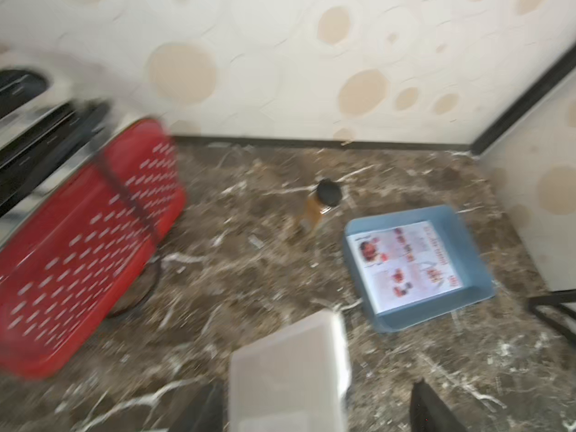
Which side of the menu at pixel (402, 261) needs a block so the red polka-dot toaster can't slide sideways into it, left or right, from the camera's view?
=> Left
Someone told to hand over the left one of the red polka-dot toaster and the small bottle at pixel (326, 198), as seen in this photo, gives the red polka-dot toaster. Was that wrong?
=> No
Of left or right, which half of the picture contains the menu?
=> Right
Dragging both straight at the camera, does the red polka-dot toaster reach it after the menu?
=> No
